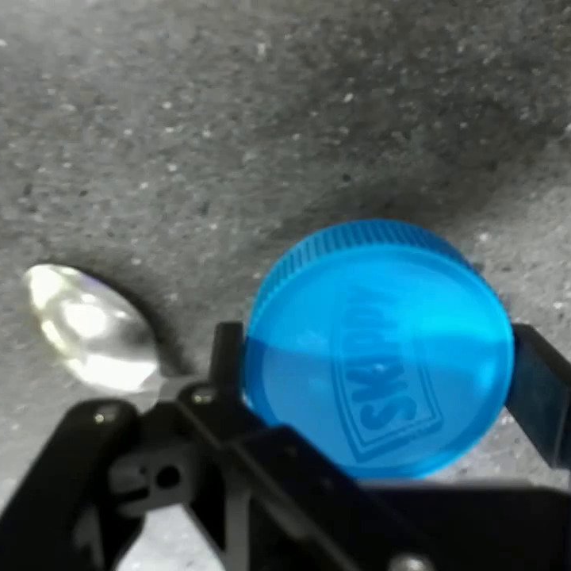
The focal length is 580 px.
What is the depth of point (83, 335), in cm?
20.3
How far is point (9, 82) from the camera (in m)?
0.177
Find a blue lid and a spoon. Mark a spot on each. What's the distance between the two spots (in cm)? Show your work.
Blue lid: pixel (379, 351), depth ≈ 15.1 cm
Spoon: pixel (93, 326), depth ≈ 20.1 cm
Offset in the image plane ≈ 8.9 cm
Depth offset = 20.1 - 15.1 = 5.0 cm
Straight-line distance = √(offset in the image plane² + depth offset²) = √(8.9² + 5.0²) = 10.2 cm
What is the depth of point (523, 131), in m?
0.175
